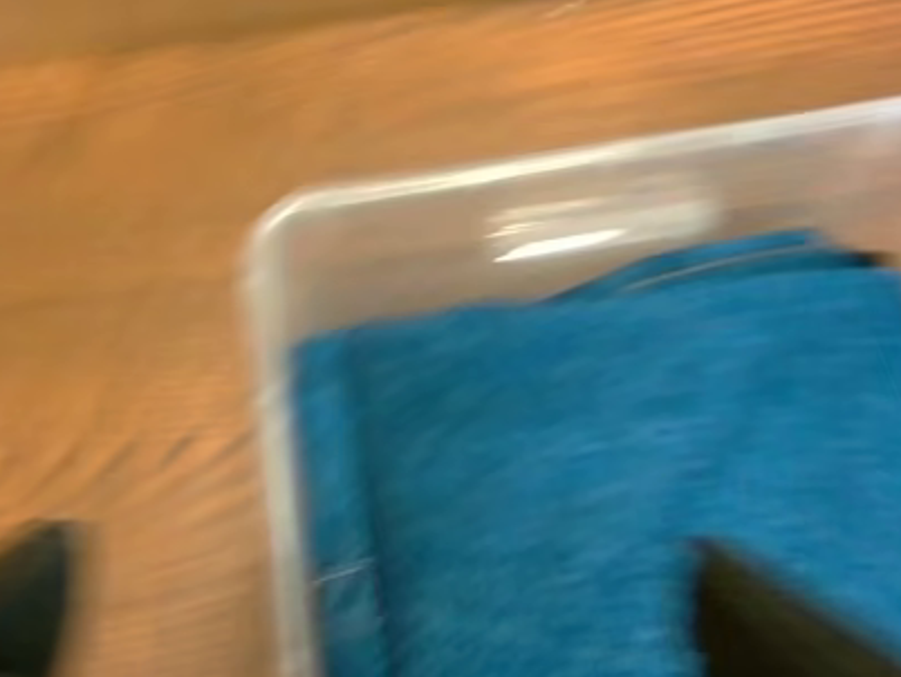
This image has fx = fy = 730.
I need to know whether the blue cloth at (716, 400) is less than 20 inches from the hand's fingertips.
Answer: yes
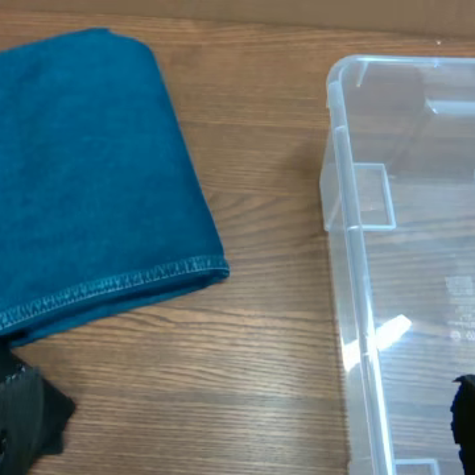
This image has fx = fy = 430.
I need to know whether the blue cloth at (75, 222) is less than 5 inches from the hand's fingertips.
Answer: no
